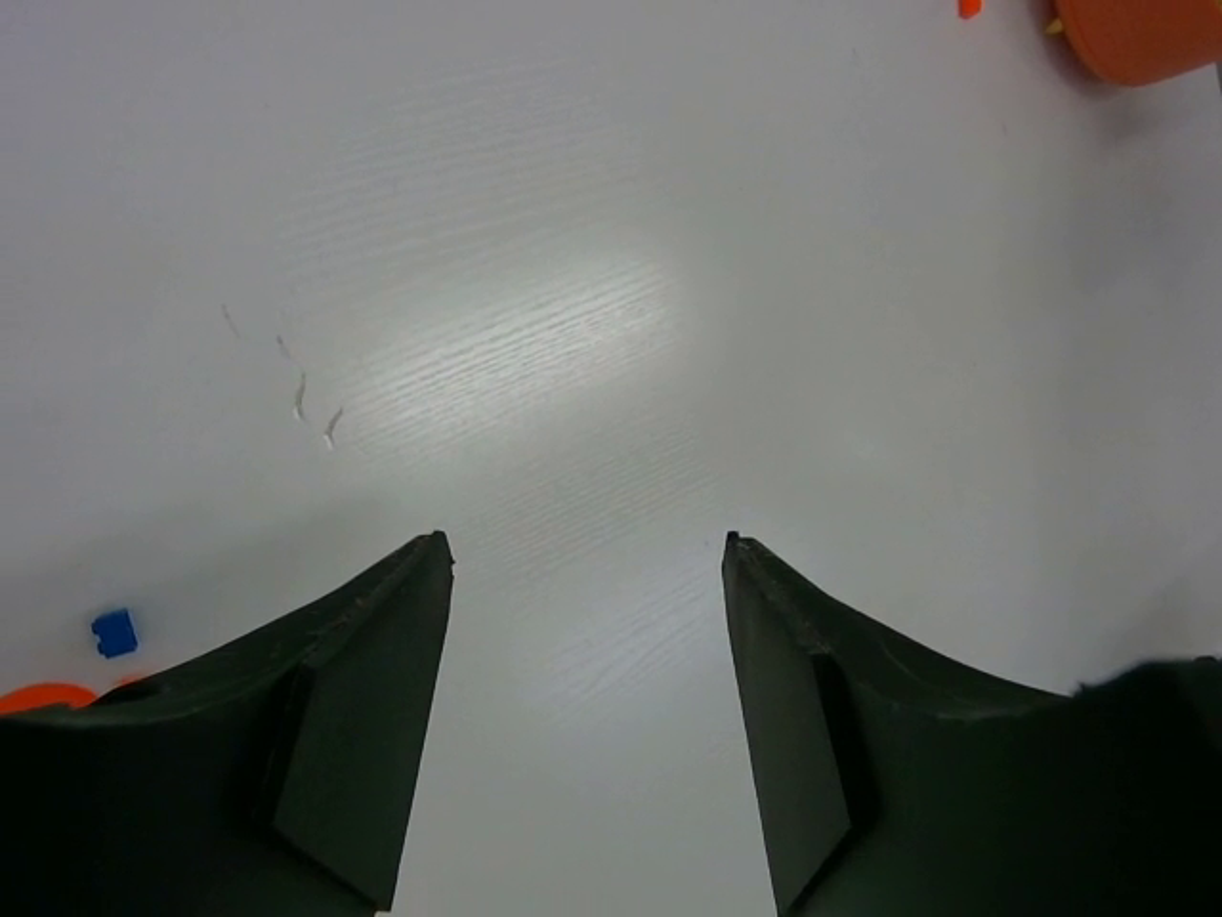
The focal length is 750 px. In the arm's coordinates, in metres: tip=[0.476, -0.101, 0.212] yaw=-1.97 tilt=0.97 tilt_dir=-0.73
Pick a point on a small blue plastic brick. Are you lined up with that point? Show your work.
Small blue plastic brick: at (117, 631)
Spot straight below the gripper: (410, 512)
Gap right in the image ≈ -0.109 m
Gap up in the image ≈ -0.042 m
Image right, in the arm's axes = (cos(yaw), sin(yaw)) = (cos(-1.97), sin(-1.97)) = (-0.389, -0.921)
Image up, in the arm's axes = (-sin(yaw), cos(yaw)) = (0.921, -0.389)
Move = gap right × image right + gap up × image up = -0.109 × (-0.389, -0.921) + (-0.042) × (0.921, -0.389) = (0.004, 0.117) m
Target = tip + move = (0.476, -0.101) + (0.004, 0.117) = (0.480, 0.016) m
Length of the move = √(0.004² + 0.117²) = 0.117 m
Lined up (within 0.02 m)? 0.117 ≥ 0.02, so no
